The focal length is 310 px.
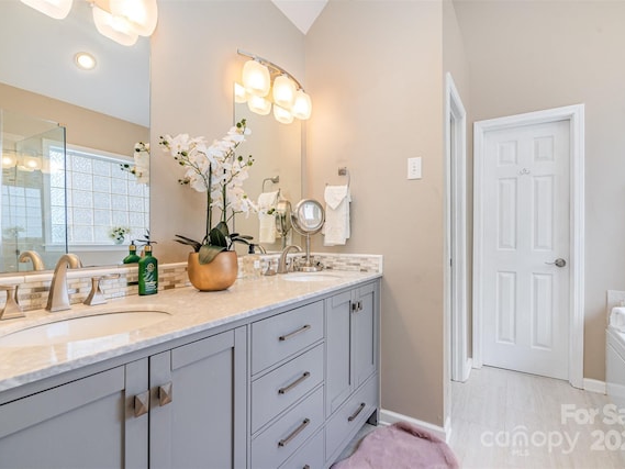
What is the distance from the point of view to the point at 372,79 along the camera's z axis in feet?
6.04

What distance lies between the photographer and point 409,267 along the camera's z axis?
1711 mm

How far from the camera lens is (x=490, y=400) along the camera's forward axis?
79.3 inches

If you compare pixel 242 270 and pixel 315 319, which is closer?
pixel 315 319

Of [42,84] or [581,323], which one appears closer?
[42,84]

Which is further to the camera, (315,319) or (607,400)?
(607,400)

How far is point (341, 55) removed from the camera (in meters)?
1.99

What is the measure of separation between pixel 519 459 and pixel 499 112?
2.30m

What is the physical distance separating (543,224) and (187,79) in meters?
2.56

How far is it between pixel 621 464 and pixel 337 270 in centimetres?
164

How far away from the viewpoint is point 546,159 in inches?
90.9

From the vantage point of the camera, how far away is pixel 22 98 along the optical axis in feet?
3.22

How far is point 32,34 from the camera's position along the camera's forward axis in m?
1.01

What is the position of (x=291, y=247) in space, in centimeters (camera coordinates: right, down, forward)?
(-13, 8, 194)

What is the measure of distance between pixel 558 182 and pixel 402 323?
167 centimetres

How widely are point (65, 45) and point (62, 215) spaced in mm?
571

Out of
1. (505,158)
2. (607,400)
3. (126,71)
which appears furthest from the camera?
(505,158)

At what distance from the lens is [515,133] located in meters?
2.41

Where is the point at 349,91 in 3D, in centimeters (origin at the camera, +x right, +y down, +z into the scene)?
(23, -88, 193)

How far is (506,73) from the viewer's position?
237 centimetres

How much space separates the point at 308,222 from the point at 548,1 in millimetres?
2265

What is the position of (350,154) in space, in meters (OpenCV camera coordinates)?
(0.24, -0.49, 1.92)

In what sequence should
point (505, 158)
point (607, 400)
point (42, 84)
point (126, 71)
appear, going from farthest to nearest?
point (505, 158)
point (607, 400)
point (126, 71)
point (42, 84)
